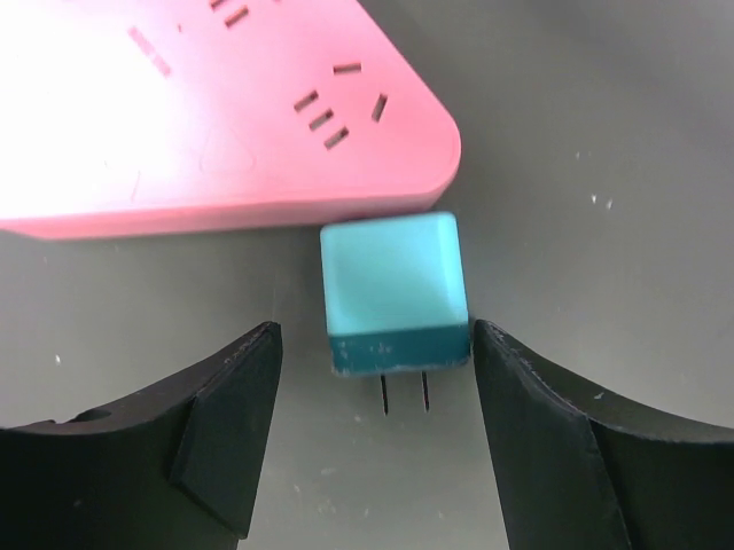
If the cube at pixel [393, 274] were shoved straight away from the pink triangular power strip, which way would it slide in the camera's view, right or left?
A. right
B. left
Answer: A.
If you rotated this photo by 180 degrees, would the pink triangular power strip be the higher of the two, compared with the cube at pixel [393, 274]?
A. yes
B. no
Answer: B.
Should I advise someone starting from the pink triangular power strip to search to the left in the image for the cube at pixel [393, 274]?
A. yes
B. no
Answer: B.
